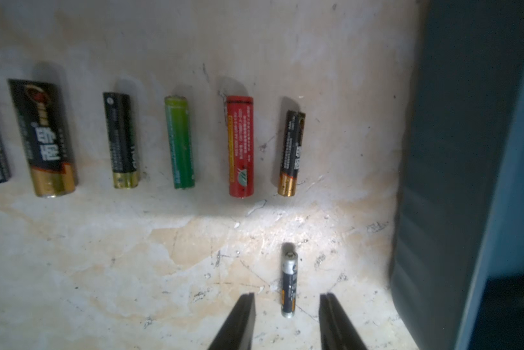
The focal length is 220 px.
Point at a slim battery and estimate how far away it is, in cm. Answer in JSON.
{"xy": [289, 278], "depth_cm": 13.4}
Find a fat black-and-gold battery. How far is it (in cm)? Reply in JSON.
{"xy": [41, 138], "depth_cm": 9.5}
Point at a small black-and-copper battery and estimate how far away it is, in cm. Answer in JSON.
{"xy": [291, 152], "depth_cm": 11.4}
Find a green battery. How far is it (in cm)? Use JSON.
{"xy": [180, 143], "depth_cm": 10.6}
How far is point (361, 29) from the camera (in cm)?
11.1
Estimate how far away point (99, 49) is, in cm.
10.0
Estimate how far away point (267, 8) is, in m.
0.104
